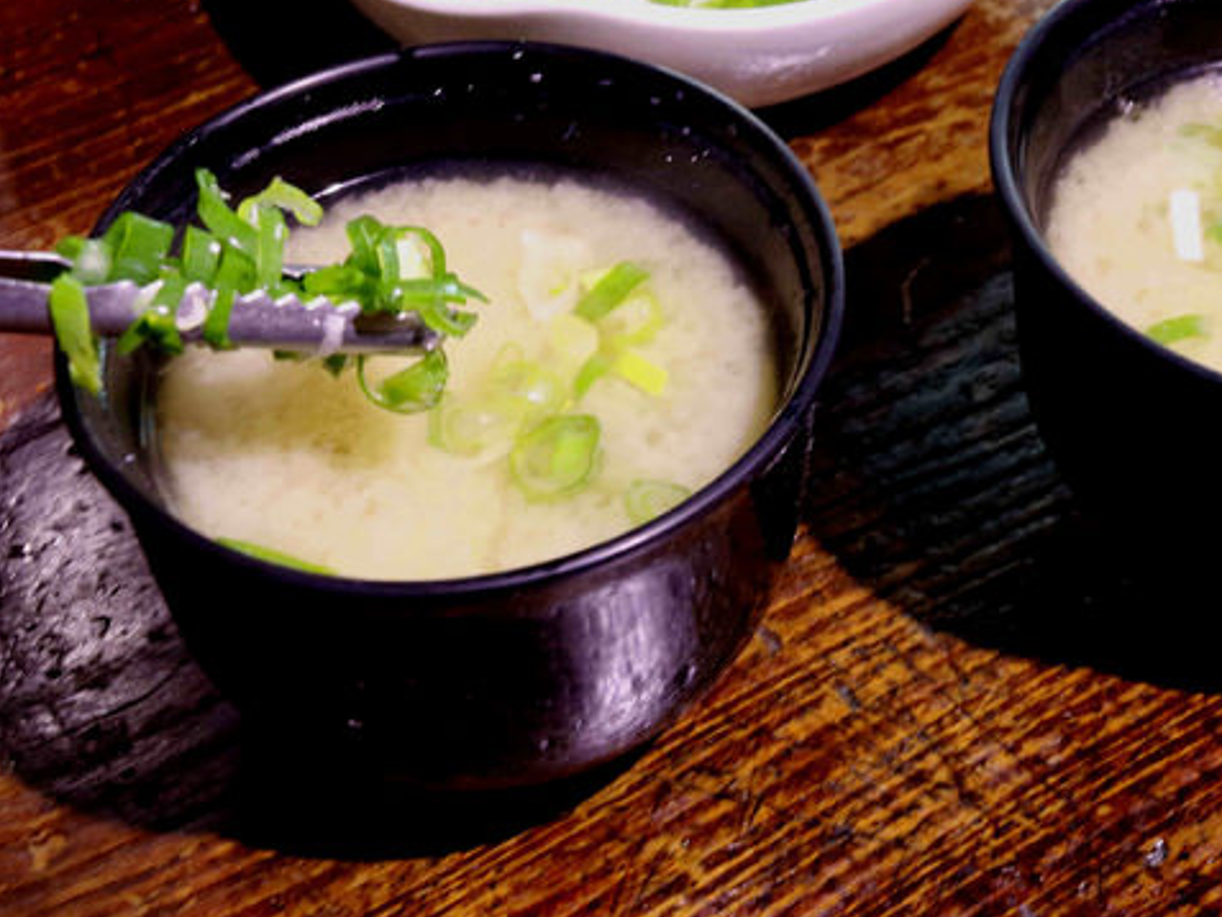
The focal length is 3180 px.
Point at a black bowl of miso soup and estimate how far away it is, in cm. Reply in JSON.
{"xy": [523, 436], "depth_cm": 44.1}
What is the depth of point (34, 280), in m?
0.415
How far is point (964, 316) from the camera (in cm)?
51.4
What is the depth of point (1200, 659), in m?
0.461
